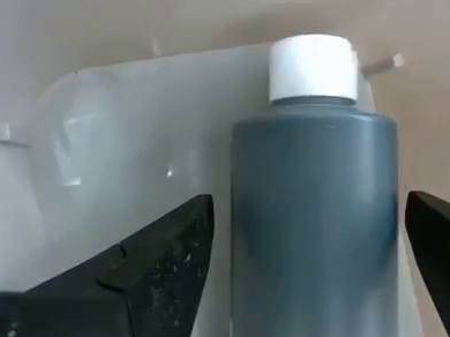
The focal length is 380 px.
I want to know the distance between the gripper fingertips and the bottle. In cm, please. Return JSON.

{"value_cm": 3}

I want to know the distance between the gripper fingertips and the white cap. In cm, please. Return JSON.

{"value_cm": 4}

